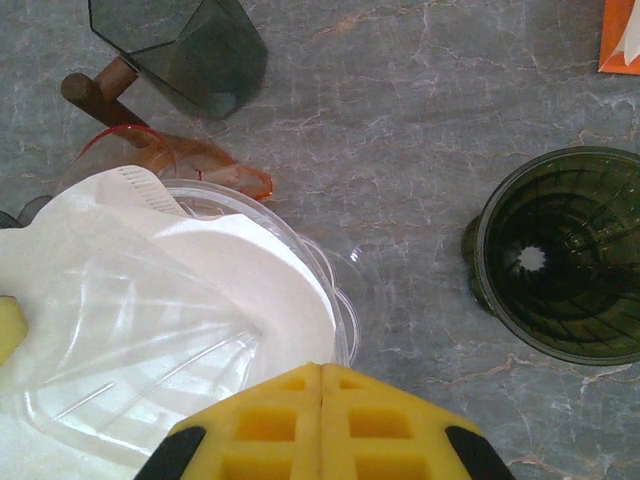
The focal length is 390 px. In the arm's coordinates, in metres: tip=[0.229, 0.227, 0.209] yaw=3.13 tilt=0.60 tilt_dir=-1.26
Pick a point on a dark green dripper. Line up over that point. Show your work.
Dark green dripper: at (560, 255)
Spot straight below the gripper: (381, 314)
Gap right in the picture: about 0.119 m
Gap up in the picture: about 0.040 m
Picture right, in the arm's axes = (cos(yaw), sin(yaw)) = (cos(3.13), sin(3.13)) = (-1.000, 0.012)
Picture up, in the arm's axes = (-sin(yaw), cos(yaw)) = (-0.012, -1.000)
Move = gap right * picture right + gap up * picture up = 0.119 * (-1.000, 0.012) + 0.040 * (-0.012, -1.000) = (-0.119, -0.039) m
Goal = tip + move = (0.229, 0.227) + (-0.119, -0.039) = (0.110, 0.188) m
Distance to move = sqrt((-0.119)^2 + (-0.039)^2) = 0.125 m
Lined up to begin with (within 0.02 m)? 0.125 >= 0.02, so no
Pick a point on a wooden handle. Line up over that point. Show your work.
Wooden handle: at (92, 97)
Spot straight below the gripper: (381, 314)
Gap right in the picture: about -0.169 m
Gap up in the picture: about 0.138 m
Picture right, in the arm's axes = (cos(yaw), sin(yaw)) = (cos(3.13), sin(3.13)) = (-1.000, 0.012)
Picture up, in the arm's axes = (-sin(yaw), cos(yaw)) = (-0.012, -1.000)
Move = gap right * picture right + gap up * picture up = -0.169 * (-1.000, 0.012) + 0.138 * (-0.012, -1.000) = (0.167, -0.140) m
Goal = tip + move = (0.229, 0.227) + (0.167, -0.140) = (0.396, 0.087) m
Distance to move = sqrt(0.167^2 + (-0.140)^2) = 0.218 m
Lined up to begin with (within 0.02 m)? 0.218 >= 0.02, so no
